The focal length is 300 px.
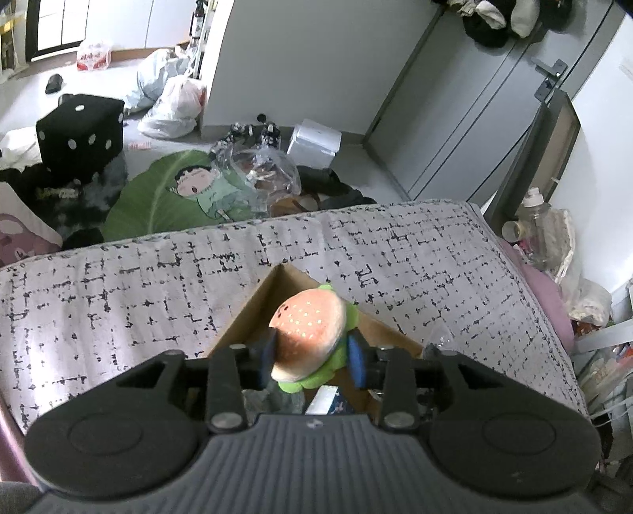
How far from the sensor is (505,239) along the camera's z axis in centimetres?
70.4

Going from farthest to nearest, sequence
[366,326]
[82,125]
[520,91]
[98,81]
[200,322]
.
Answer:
[98,81] > [520,91] > [82,125] > [200,322] > [366,326]

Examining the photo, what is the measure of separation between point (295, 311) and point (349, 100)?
1436 mm

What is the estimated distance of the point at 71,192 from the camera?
731 mm

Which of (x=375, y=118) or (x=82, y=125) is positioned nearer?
(x=82, y=125)

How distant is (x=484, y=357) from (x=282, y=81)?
47.83 inches

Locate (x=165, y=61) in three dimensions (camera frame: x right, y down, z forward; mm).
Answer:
(-640, -882, 934)

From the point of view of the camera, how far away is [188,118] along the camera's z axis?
1038mm

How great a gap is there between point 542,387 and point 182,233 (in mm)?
622

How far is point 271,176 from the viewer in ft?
3.335

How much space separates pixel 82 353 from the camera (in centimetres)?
20.3

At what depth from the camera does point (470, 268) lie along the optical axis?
0.475 m

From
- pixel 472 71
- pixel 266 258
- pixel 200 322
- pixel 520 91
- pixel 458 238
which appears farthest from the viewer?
pixel 472 71

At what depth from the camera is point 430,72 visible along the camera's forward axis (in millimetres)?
1101

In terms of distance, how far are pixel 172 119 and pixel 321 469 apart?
1.276 metres

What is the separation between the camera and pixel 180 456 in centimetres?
4.5

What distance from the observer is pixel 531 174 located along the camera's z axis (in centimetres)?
58.8

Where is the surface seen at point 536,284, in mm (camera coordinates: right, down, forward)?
(543, 50, 566)

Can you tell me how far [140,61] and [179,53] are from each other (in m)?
0.842

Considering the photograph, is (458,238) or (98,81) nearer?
(458,238)

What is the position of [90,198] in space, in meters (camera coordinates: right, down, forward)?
(-0.750, -0.221, 0.762)

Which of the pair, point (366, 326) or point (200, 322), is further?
point (200, 322)

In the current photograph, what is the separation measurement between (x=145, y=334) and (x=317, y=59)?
123.7 centimetres
